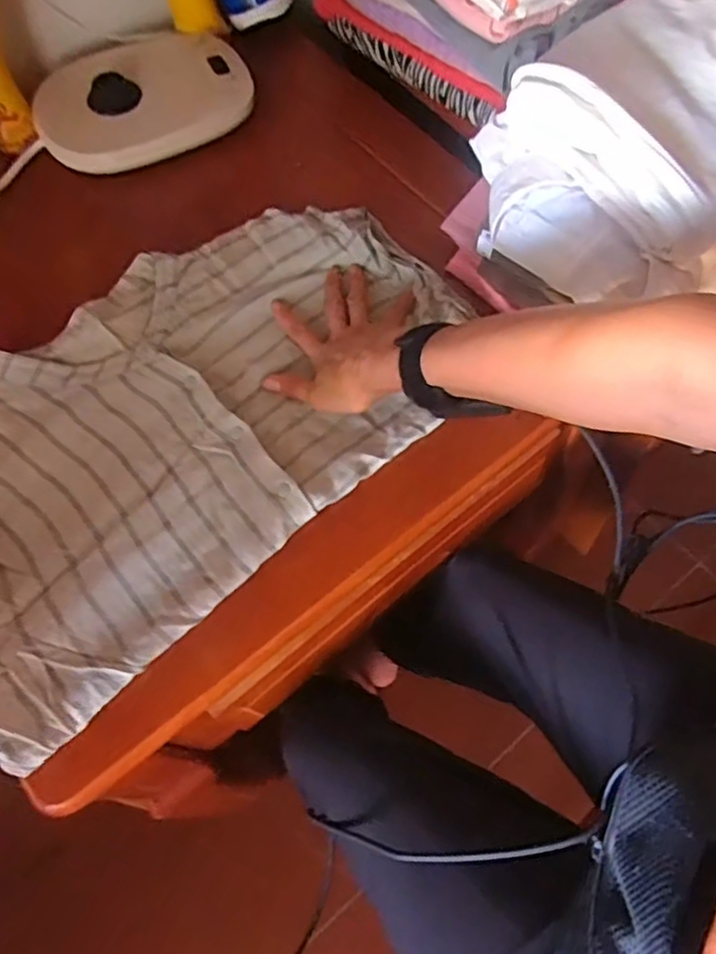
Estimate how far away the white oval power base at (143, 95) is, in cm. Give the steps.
Edge pixels: (38, 135), (248, 68)
Actual size ~ 23.6 cm
Size in pixels = sqrt((248 - 38)**2 + (135 - 68)**2) = 220 px
Focal length ~ 670 px
Depth = focal length * actual size / size in pixels = 670 * 23.6 / 220 = 71.9 cm
